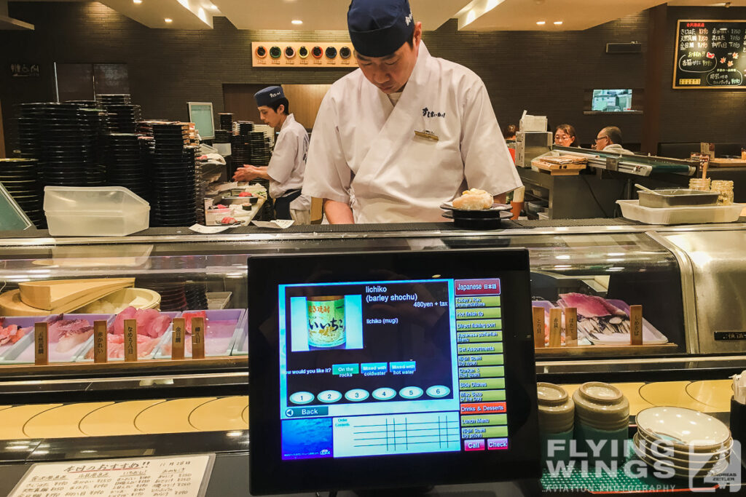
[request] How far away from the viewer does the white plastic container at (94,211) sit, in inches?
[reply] 67.7 in
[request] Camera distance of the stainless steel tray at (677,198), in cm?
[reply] 178.6 cm
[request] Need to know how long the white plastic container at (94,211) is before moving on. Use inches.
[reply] 8.8 in
